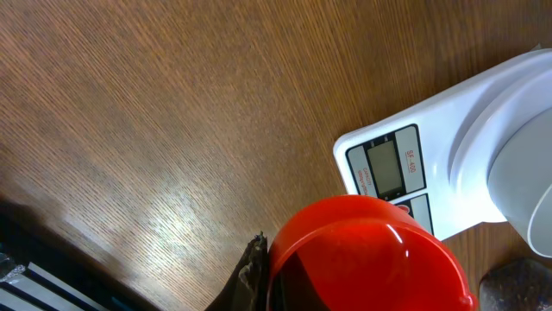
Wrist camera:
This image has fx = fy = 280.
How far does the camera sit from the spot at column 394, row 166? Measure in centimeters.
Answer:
22.3 cm or so.
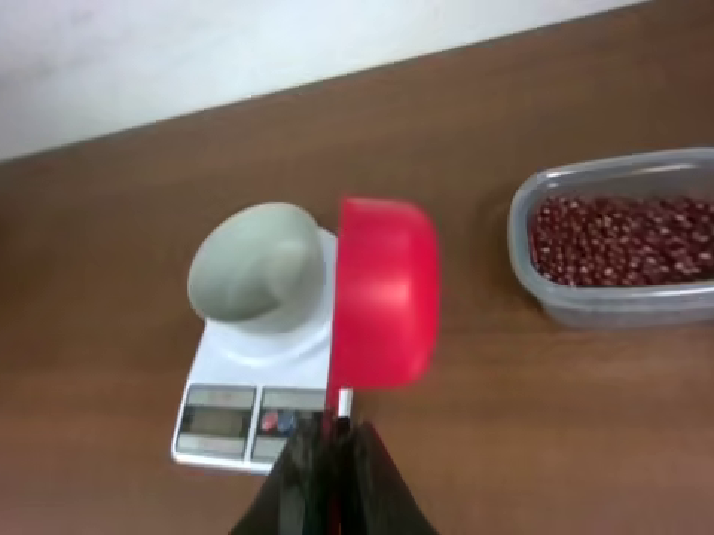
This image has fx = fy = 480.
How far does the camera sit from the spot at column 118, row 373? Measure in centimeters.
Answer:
48.3 cm or so.
